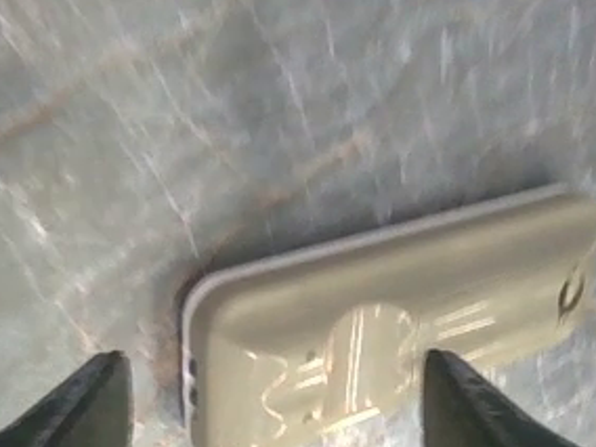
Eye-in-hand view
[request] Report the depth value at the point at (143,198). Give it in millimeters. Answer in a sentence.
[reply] The z-distance from the camera to the point at (143,198) is 192 millimeters.
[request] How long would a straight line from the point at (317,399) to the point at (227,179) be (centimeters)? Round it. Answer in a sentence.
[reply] distance from the point at (317,399) to the point at (227,179) is roughly 6 centimeters
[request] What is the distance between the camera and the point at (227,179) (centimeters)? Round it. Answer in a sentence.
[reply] The z-distance from the camera to the point at (227,179) is 20 centimeters.
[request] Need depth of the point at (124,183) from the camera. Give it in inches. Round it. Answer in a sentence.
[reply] The camera sees the point at (124,183) at a depth of 7 inches.
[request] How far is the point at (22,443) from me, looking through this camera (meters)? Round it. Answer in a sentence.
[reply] In this image, the depth of the point at (22,443) is roughly 0.10 meters.
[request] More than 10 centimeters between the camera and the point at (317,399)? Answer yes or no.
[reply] Yes.
